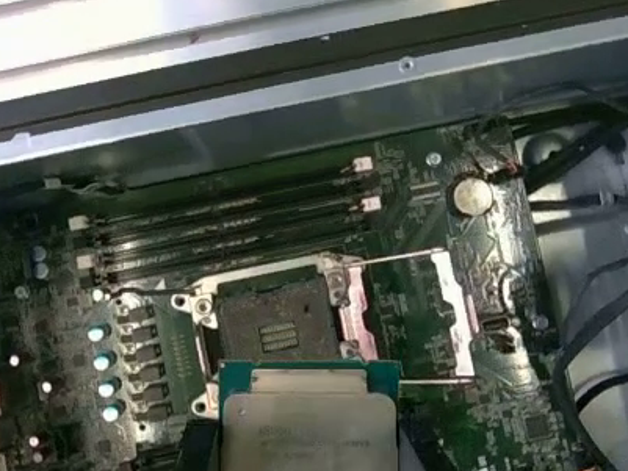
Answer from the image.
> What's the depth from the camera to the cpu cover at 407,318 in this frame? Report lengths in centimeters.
Depth: 32.9 cm.
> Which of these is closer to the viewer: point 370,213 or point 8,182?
Point 8,182, it seems.
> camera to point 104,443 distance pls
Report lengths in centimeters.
I'd estimate 31.9 cm.
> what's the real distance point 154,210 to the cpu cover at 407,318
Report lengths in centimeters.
About 14.4 cm.
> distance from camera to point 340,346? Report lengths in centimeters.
Point 340,346 sits about 32.4 cm away.
